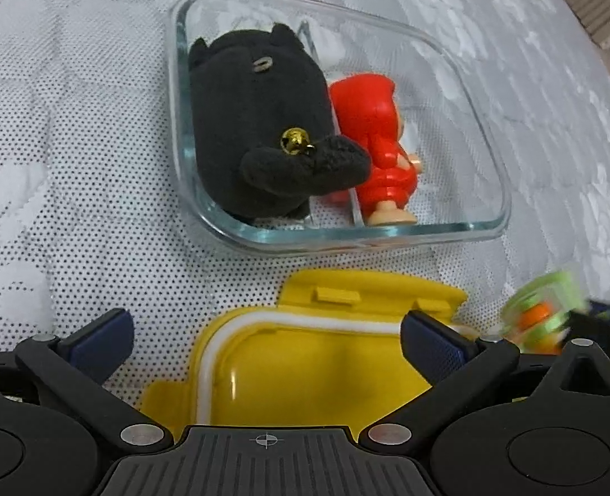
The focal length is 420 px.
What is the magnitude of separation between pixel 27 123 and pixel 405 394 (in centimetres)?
24.0

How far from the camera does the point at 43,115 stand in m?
0.171

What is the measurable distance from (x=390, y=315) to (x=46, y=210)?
0.179 m

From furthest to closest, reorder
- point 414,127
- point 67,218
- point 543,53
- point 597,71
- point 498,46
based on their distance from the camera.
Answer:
1. point 597,71
2. point 543,53
3. point 498,46
4. point 414,127
5. point 67,218

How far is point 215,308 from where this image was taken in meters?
0.190

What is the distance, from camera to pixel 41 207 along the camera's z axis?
16.1 cm

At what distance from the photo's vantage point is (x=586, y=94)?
0.531 meters

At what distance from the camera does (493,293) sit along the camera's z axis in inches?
10.77

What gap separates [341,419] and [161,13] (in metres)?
0.255

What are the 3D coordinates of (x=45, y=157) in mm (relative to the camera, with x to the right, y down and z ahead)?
(-122, -41, 167)

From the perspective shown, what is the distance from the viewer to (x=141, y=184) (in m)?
0.187

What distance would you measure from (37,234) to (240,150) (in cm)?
9.7

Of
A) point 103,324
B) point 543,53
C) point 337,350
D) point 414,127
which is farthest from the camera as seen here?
point 543,53

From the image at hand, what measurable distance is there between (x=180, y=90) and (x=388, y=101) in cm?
11.5

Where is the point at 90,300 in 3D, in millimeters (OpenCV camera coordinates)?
(-90, 24, 161)

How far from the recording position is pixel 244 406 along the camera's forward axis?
6.91 inches

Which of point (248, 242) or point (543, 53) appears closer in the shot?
point (248, 242)

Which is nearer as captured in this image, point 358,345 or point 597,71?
point 358,345

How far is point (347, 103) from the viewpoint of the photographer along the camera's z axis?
214 millimetres

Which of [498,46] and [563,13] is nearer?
[498,46]

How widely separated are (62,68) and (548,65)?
0.589 metres

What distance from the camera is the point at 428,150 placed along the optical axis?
0.946 feet

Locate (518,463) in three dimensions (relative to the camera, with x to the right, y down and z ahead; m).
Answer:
(0.034, 0.034, 0.053)
